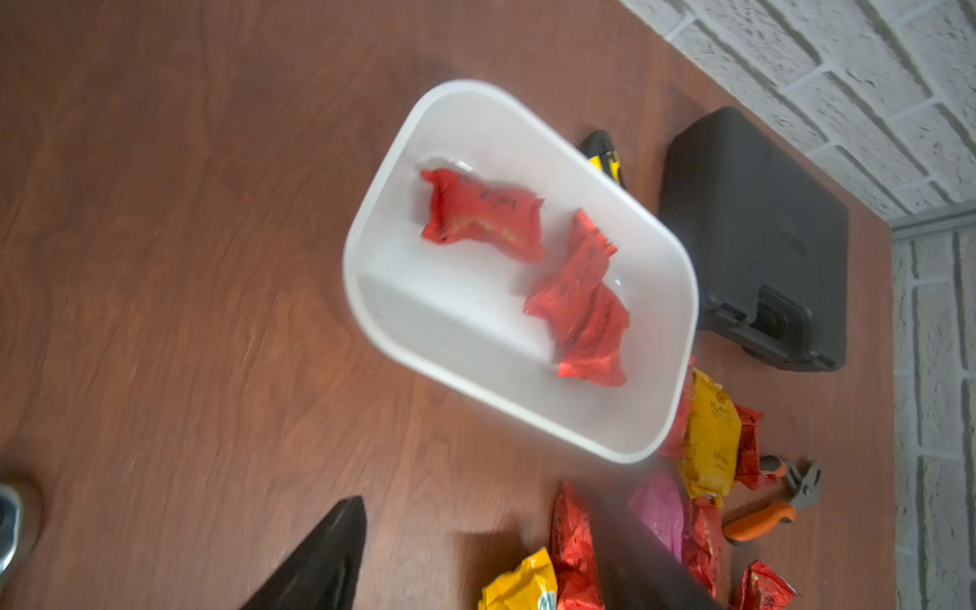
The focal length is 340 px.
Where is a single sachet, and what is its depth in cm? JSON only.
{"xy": [481, 212], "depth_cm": 22.5}
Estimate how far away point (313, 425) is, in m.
0.213
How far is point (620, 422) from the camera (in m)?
0.263
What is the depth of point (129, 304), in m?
0.183
